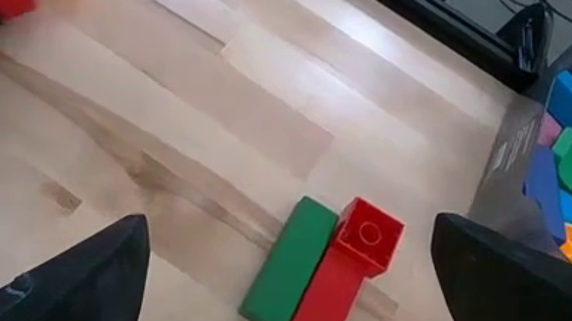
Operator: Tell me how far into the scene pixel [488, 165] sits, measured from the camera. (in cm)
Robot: around 34.3 cm
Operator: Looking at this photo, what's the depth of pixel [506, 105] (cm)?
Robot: around 38.5 cm
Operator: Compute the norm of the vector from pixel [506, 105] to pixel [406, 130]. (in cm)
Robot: around 10.1 cm
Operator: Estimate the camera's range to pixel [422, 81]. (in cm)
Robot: around 36.8 cm
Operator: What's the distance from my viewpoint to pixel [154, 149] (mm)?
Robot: around 278 mm
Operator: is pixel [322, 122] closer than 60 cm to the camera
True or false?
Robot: true
